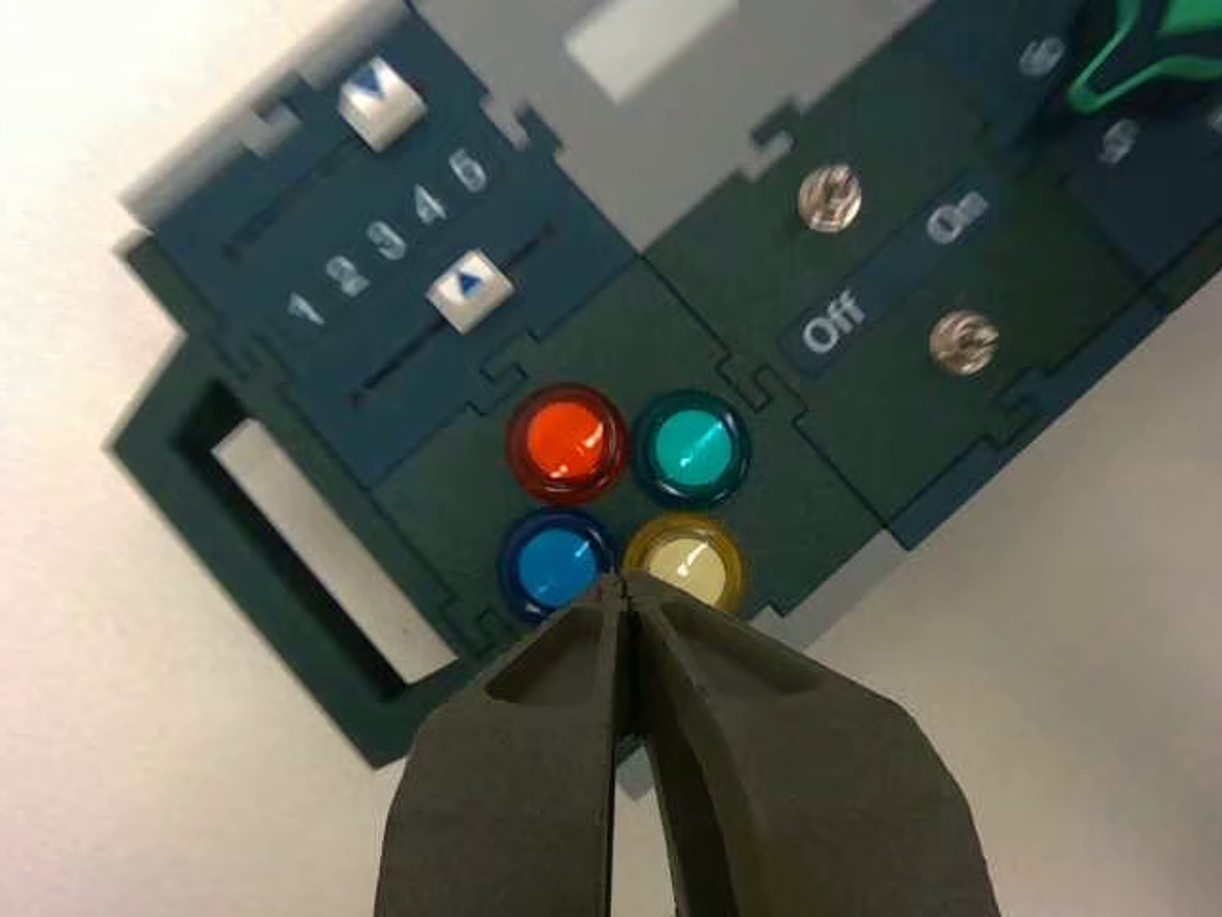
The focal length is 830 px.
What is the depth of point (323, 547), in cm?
29.5
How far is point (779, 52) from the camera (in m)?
0.23
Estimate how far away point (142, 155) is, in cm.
32.3
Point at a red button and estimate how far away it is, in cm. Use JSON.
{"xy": [568, 430], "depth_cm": 21.7}
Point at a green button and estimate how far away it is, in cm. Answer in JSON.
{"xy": [692, 438], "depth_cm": 21.7}
